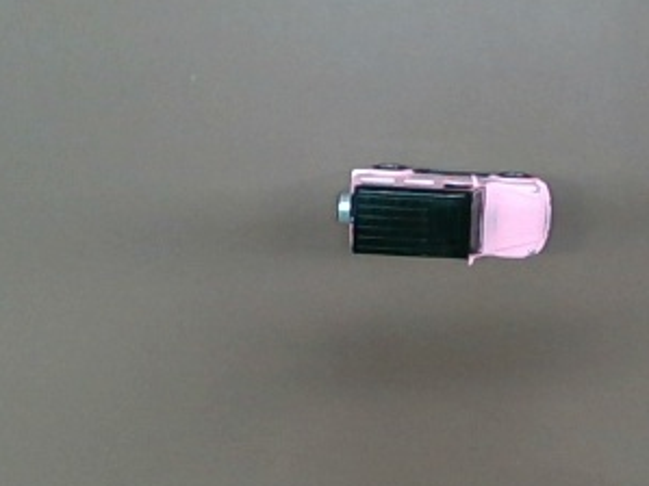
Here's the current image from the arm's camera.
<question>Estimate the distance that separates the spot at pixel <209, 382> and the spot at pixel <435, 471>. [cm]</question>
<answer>16.7</answer>
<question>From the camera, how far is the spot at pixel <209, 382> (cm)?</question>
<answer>59.6</answer>
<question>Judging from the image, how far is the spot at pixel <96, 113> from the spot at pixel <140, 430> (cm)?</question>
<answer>21.9</answer>
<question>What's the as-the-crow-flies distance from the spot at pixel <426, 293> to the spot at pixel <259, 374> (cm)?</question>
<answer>12.8</answer>
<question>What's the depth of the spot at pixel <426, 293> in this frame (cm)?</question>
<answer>55.9</answer>
